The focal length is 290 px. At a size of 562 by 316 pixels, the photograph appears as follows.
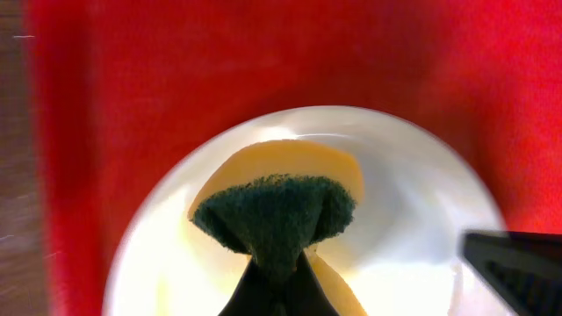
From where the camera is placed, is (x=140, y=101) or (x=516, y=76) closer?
(x=140, y=101)

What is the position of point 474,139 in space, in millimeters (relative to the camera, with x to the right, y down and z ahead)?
(108, -11, 158)

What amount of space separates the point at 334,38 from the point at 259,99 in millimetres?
50

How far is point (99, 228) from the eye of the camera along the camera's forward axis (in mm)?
134

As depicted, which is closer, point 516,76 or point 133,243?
point 133,243

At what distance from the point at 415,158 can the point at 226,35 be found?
4.39 inches

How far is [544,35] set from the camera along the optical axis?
6.34 inches

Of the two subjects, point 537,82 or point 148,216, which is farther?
point 537,82

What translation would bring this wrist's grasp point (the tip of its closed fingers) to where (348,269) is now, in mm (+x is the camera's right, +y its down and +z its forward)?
(36, 25, 55)

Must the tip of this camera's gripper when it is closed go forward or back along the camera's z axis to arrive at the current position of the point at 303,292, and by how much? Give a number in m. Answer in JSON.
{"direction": "back", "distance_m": 0.032}

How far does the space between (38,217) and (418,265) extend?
0.194 meters

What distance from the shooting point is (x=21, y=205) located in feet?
0.433

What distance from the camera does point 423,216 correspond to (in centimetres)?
15.3

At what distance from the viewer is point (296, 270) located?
0.074m

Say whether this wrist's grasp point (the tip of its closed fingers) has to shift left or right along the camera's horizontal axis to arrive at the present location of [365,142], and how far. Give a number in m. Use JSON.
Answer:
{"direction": "right", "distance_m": 0.042}

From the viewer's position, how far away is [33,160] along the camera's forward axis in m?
0.132

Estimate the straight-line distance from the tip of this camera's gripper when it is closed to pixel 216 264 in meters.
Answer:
0.056

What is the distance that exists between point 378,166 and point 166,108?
10.9 centimetres

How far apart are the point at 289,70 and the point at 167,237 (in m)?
0.100

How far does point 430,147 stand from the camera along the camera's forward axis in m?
0.142

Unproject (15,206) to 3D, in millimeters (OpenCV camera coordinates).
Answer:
(-124, 22, 132)

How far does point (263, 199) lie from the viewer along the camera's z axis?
80 millimetres

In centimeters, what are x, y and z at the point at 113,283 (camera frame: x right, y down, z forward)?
(-7.9, 5.9, 13.3)

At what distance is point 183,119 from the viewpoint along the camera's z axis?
137 mm

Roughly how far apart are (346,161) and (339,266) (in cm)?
5.5
